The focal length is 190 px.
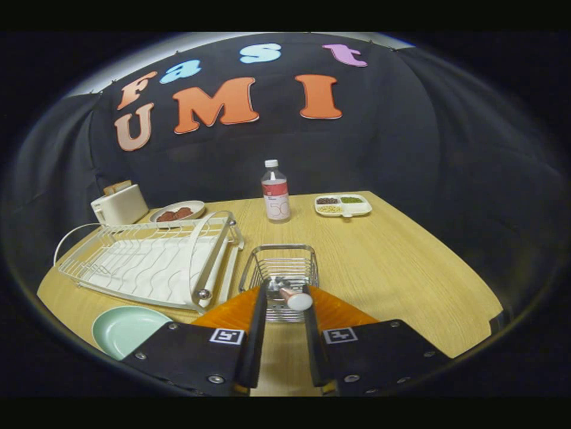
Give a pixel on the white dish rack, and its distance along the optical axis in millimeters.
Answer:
(154, 262), 332 millimeters

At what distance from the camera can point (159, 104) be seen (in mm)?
583

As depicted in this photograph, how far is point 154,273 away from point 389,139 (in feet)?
3.017

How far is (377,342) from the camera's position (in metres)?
0.060

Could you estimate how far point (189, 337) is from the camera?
0.064 meters

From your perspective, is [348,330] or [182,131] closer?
[348,330]

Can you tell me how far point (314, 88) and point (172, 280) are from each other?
813mm

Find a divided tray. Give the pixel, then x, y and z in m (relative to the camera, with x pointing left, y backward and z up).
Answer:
[342, 204], at (-0.164, -0.539, 0.033)

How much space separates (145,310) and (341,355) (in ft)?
0.939

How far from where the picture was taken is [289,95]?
60.4cm

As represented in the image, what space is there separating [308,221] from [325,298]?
0.378 meters

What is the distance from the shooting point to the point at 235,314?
0.099 meters

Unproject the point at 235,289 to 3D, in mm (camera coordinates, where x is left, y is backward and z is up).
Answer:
(80, -282, -136)

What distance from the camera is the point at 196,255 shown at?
360 mm

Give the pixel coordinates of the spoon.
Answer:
(292, 295)

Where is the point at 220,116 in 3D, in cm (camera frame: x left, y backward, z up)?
(24.8, -64.1, 44.1)

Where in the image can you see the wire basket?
(282, 271)

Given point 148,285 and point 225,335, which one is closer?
point 225,335

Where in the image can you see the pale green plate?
(127, 328)

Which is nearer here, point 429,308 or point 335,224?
point 429,308

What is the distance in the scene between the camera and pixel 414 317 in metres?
0.187

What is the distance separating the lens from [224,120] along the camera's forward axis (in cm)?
64.6

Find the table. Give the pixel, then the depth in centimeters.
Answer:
(398, 268), 29.5 centimeters
